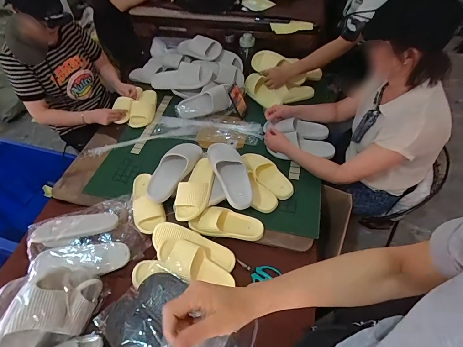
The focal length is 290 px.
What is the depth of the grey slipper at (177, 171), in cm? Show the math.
Opposite edges: (195, 144), (150, 198)
Physical size across the view ≈ 25.5 cm
Size in the image = √((195 − 150)² + (198 − 144)²) = 70 px
Distance = focal length × physical size / size in the image = 290 × 25.5 / 70 = 105.6 cm
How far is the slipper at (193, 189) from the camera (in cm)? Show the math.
Opposite edges: (202, 158), (188, 221)
Physical size across the view ≈ 21.7 cm
Size in the image = √((202 − 188)² + (221 − 158)²) = 65 px
Distance = focal length × physical size / size in the image = 290 × 21.7 / 65 = 96.8 cm
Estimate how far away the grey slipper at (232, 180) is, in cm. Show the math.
Opposite edges: (217, 142), (247, 208)
Physical size across the view ≈ 24.4 cm
Size in the image = √((247 − 217)² + (208 − 142)²) = 72 px
Distance = focal length × physical size / size in the image = 290 × 24.4 / 72 = 98.3 cm
